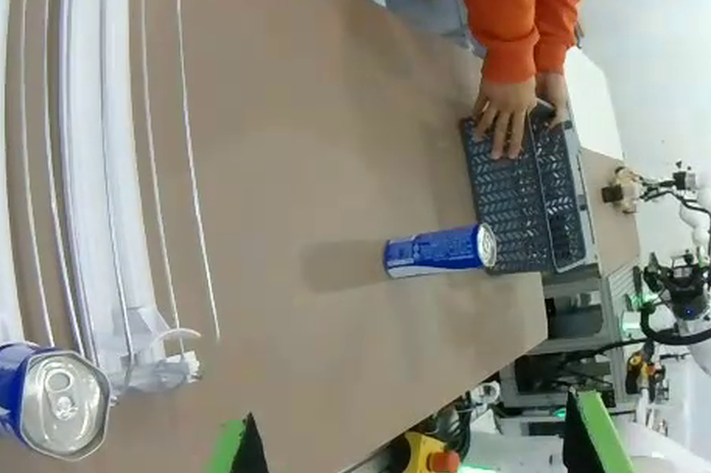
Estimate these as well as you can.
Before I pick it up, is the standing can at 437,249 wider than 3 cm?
Yes.
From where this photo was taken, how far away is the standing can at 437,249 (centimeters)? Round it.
66 cm, roughly.
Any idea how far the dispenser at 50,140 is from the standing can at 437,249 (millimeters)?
roughly 435 mm
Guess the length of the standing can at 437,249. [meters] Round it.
It comes to about 0.14 m.
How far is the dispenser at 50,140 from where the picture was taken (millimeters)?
353 mm, roughly.
